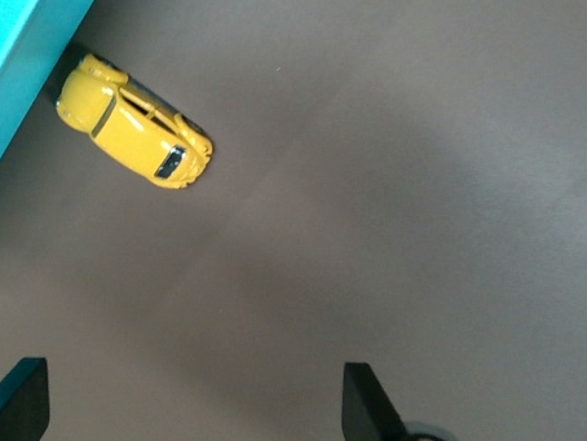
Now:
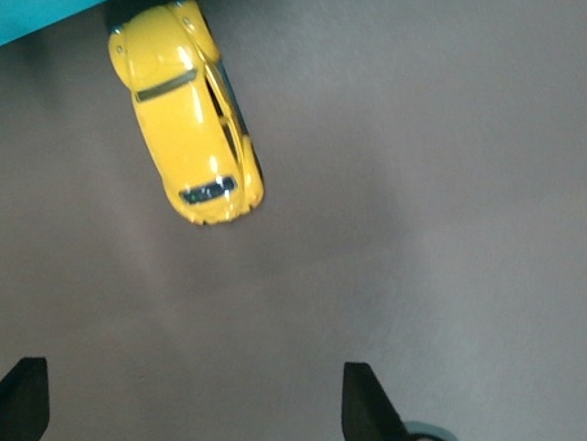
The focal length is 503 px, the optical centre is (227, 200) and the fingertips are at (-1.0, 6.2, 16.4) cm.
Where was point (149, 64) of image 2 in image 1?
[87, 111]
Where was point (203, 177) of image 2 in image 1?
[162, 156]
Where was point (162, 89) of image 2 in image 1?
[103, 121]
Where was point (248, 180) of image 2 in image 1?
[192, 140]
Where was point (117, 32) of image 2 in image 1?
[58, 104]
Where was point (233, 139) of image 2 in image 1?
[164, 122]
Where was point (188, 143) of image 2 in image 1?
[140, 140]
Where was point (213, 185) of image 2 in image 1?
[173, 155]
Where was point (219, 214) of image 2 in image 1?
[190, 172]
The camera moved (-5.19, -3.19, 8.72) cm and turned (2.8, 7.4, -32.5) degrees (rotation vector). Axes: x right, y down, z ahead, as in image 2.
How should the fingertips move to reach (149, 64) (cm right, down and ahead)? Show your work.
Match in image 1: (87, 111)
Lens distortion: small
Corrected for the turn = (87, 111) rotated by (-2.8, -7.4, 32.5) degrees = (86, 51)
Shift in x = 86 - 149 = -63 px
Pixels from centre = 86 - 227 = -141 px
Depth = (focal length × move right - pixels from centre × move ahead) / shift = (503 × (-5.19) - (-141) × 8.72) / (-63) = (-2610.57 - (-1229.52)) / (-63) = -1381.05 / (-63) = 21.9 cm
Right of the camera = (x - centre x) × depth / focal length = (149 - 227) × 21.9 / 503 = -3.4 cm
Down from the camera = (y - centre y) × depth / focal length = (64 - 200) × 21.9 / 503 = -5.9 cm
From the fingertips = (right, down, depth) - fingertips = (-3.4, -5.9, 21.9) - (-1.0, 6.2, 16.4) = (-2.4, -12.1, 5.5) cm
Between the fingers? no
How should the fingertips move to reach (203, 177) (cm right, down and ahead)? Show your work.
Match in image 1: (162, 156)
Lens distortion: small
Corrected for the turn = (162, 156) rotated by (-2.8, -7.4, 32.5) degrees = (126, 132)
Shift in x = 126 - 203 = -77 px
Pixels from centre = 126 - 227 = -101 px
Depth = (focal length × move right - pixels from centre × move ahead) / shift = (503 × (-5.19) - (-101) × 8.72) / (-77) = (-2610.57 - (-880.72)) / (-77) = -1729.85 / (-77) = 22.5 cm
Right of the camera = (x - centre x) × depth / focal length = (203 - 227) × 22.5 / 503 = -1.1 cm
Down from the camera = (y - centre y) × depth / focal length = (177 - 200) × 22.5 / 503 = -1.0 cm
From the fingertips = (right, down, depth) - fingertips = (-1.1, -1.0, 22.5) - (-1.0, 6.2, 16.4) = (-0.1, -7.2, 6.1) cm
Between the fingers? no
